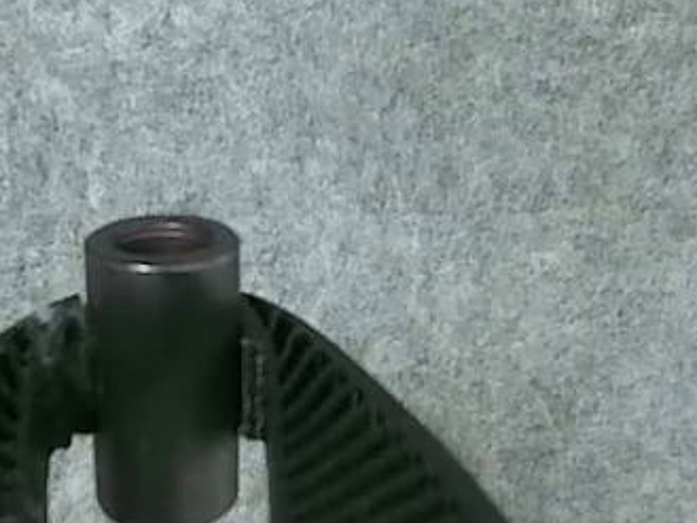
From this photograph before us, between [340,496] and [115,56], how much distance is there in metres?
0.127

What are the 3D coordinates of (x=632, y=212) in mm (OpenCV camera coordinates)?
(67, -12, 239)

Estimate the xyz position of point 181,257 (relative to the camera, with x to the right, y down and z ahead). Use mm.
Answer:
(-22, 0, 123)

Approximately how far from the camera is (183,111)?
203 mm

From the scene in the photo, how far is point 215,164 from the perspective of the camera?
0.208m

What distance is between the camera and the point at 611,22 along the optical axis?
0.226 m

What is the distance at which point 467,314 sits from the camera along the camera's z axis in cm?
23.4

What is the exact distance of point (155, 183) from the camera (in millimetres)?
205

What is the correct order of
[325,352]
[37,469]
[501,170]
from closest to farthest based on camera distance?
1. [37,469]
2. [325,352]
3. [501,170]

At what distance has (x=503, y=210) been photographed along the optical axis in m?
0.230

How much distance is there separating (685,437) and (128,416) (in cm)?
17.5

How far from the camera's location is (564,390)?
0.246 m

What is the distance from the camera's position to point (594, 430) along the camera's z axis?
0.250m

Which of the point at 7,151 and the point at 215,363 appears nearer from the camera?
the point at 215,363

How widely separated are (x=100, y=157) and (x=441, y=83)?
78mm

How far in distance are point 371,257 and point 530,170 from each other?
0.139 ft

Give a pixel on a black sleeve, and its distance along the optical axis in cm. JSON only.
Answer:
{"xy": [164, 409], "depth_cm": 12.6}
